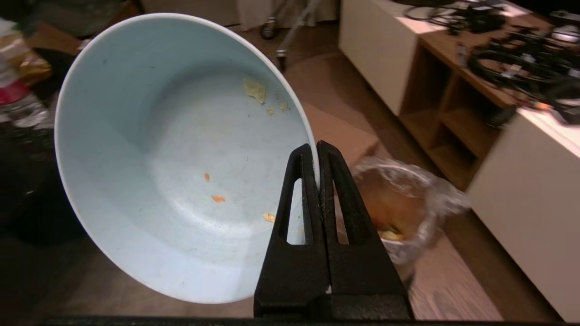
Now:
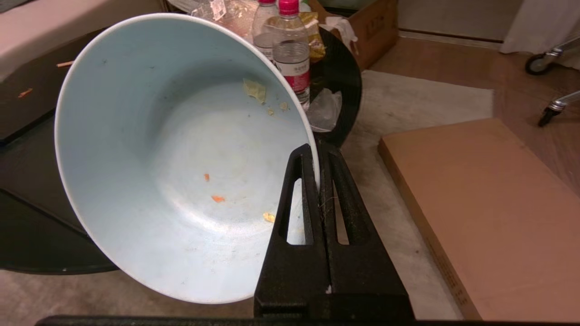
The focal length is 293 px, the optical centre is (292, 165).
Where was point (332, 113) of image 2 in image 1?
hidden
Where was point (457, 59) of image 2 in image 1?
hidden
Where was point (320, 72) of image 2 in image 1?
hidden
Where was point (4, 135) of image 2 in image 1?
out of view
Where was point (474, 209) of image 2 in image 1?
hidden
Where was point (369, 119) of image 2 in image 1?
hidden
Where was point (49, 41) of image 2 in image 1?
out of view
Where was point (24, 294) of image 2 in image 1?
out of view
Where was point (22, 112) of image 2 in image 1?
out of view
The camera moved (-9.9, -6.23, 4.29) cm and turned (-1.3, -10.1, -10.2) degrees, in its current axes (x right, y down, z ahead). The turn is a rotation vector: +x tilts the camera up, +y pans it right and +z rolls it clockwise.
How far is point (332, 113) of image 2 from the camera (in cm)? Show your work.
Match in image 1: hidden, so can't triangulate
Estimated depth ≈ 57.4 cm
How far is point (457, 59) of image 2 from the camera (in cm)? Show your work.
Match in image 1: hidden, so can't triangulate
Estimated depth ≈ 148.4 cm
